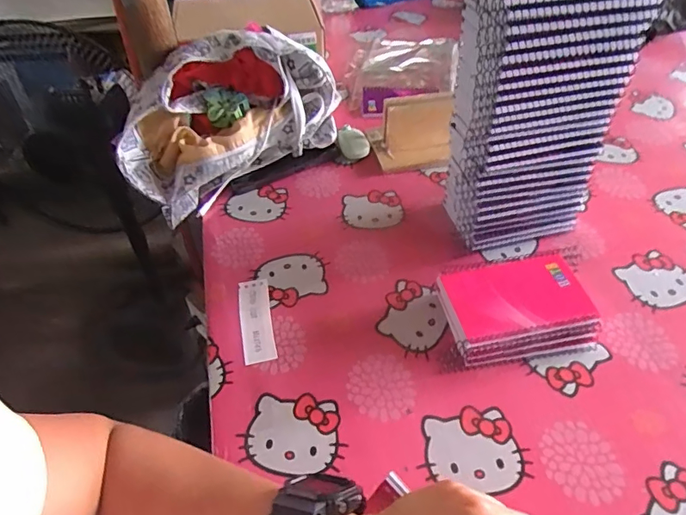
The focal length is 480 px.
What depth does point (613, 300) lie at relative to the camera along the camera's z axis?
515 millimetres

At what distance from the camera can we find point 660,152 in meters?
0.700

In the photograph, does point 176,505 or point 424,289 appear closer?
point 176,505

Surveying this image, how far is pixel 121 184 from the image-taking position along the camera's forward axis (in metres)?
1.693

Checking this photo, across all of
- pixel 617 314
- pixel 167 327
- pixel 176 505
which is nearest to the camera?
pixel 176 505

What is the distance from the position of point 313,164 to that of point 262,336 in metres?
0.290

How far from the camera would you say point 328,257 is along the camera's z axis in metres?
0.564

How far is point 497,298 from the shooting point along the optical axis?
457 millimetres

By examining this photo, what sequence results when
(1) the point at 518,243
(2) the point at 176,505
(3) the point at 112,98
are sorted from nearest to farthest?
(2) the point at 176,505
(1) the point at 518,243
(3) the point at 112,98

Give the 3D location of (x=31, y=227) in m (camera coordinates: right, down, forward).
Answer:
(-1.173, -0.112, 1.816)

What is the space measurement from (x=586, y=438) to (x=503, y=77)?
31.7 cm

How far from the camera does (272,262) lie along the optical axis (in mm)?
563

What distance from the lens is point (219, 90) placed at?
670 millimetres

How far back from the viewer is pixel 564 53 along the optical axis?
406mm

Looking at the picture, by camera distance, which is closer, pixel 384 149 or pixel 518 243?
pixel 518 243

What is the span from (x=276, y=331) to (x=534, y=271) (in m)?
0.269

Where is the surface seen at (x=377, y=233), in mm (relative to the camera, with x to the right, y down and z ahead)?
(43, -29, 596)

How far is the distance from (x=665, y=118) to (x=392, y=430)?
0.697 metres

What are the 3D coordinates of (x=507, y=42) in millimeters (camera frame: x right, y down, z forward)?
(131, -171, 384)

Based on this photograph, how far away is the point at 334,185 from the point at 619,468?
0.446m

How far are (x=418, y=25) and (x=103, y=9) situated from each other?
92.1 centimetres

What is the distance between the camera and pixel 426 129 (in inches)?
26.93

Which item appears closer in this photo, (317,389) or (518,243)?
(317,389)
